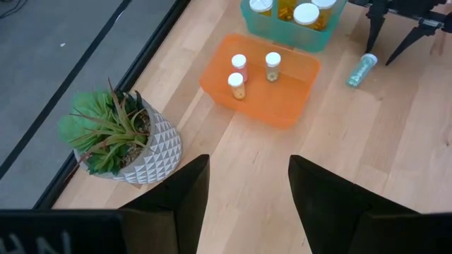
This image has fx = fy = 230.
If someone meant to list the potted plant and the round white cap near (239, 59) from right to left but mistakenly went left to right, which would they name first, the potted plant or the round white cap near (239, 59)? the potted plant
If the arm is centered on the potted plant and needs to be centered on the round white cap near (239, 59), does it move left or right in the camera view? right
